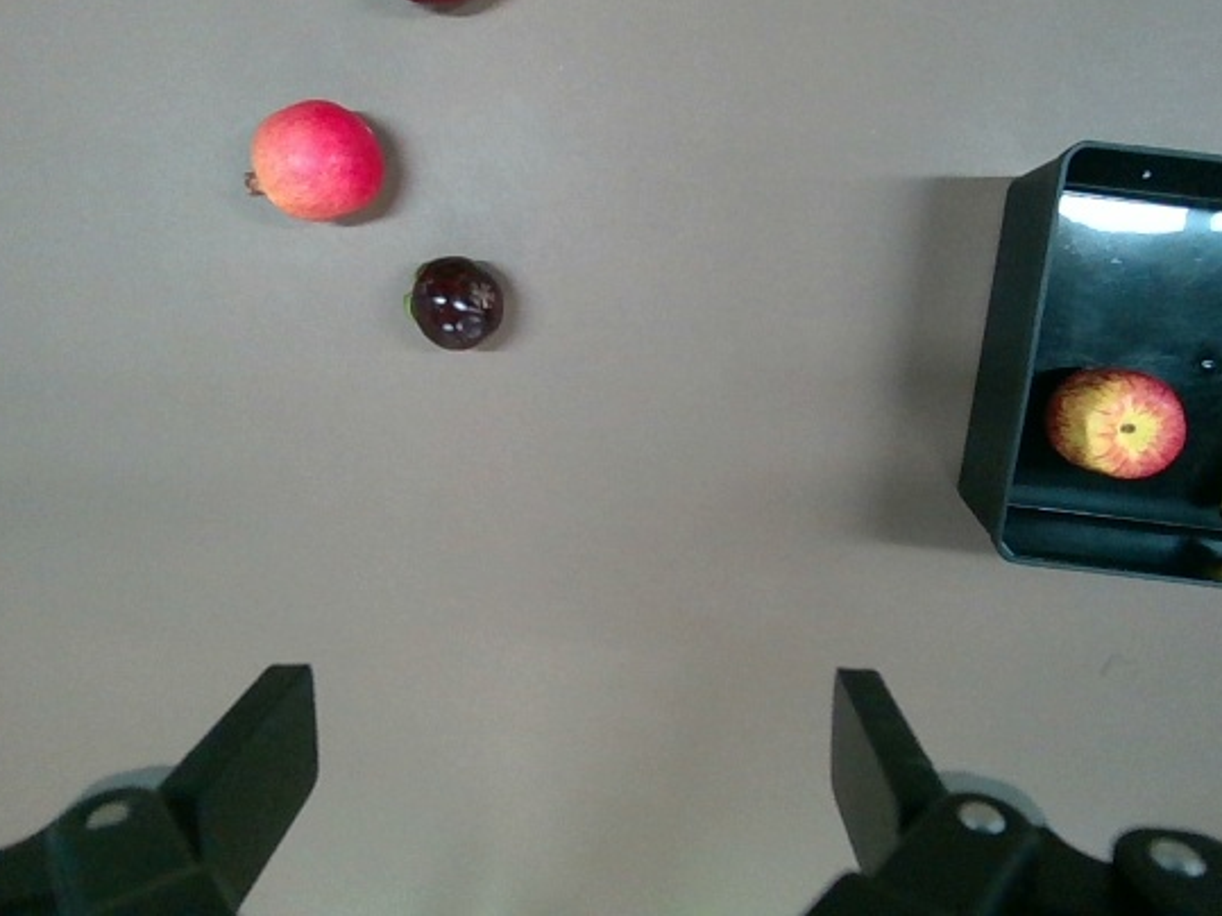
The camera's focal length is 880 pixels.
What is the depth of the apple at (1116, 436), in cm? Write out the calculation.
Actual size ~ 6.7 cm
Endpoints: (1116, 368), (1116, 477)
Apparent size = 477 - 368 = 109 px
Depth = focal length * actual size / apparent size = 880 * 6.7 / 109 = 54.1 cm
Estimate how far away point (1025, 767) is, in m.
0.636
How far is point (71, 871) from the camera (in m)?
0.094
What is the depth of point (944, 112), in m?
0.575
